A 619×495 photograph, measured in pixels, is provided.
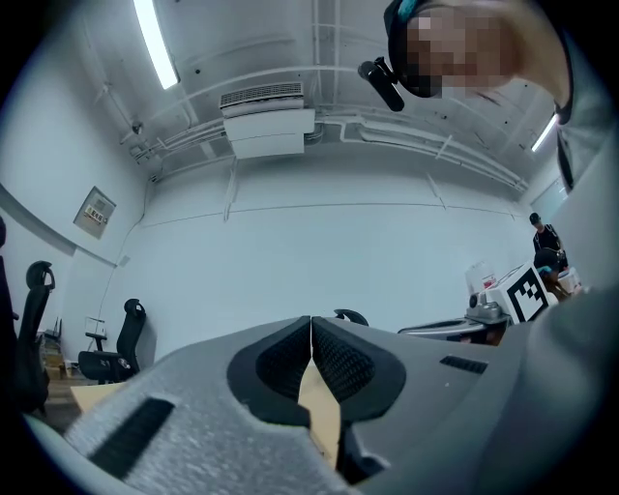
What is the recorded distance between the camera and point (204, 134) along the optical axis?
1383mm

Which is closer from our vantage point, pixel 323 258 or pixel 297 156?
pixel 323 258

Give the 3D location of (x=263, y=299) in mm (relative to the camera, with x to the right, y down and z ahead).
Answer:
(-351, 426, 1073)

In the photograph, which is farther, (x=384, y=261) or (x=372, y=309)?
(x=384, y=261)

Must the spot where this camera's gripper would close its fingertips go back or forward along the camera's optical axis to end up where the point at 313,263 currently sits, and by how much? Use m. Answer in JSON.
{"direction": "forward", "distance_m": 1.076}

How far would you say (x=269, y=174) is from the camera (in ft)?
5.559

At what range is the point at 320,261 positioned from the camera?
46.87 inches

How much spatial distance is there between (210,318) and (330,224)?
1.335 metres

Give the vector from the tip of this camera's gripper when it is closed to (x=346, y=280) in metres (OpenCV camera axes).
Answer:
(0.292, 0.233, 1.004)

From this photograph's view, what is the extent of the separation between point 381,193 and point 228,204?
1.709 meters

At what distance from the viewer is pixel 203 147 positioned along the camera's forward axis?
1584 millimetres

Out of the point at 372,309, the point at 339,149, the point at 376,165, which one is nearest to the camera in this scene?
the point at 372,309

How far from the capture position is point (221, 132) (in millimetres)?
1418

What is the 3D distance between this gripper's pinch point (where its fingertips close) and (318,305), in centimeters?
101.8

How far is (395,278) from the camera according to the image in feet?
3.602

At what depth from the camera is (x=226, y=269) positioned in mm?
1183

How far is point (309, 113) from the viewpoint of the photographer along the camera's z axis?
1165 mm

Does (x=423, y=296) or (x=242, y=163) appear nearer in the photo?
(x=423, y=296)

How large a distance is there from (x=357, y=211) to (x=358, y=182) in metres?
0.443

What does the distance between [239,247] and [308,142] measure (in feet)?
4.858

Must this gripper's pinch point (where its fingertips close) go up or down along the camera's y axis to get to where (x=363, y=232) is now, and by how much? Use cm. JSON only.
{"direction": "up", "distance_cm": 16.6}

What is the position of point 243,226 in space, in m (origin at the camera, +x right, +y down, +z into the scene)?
(-0.645, -0.178, 1.365)

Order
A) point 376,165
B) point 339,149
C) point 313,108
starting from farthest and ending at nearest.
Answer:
point 339,149, point 376,165, point 313,108

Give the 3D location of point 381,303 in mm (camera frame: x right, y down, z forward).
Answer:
(567, 456, 1024)

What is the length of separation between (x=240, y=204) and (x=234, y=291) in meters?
0.930

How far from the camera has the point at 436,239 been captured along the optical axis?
1236mm

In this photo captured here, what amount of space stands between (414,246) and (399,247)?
0.558 feet
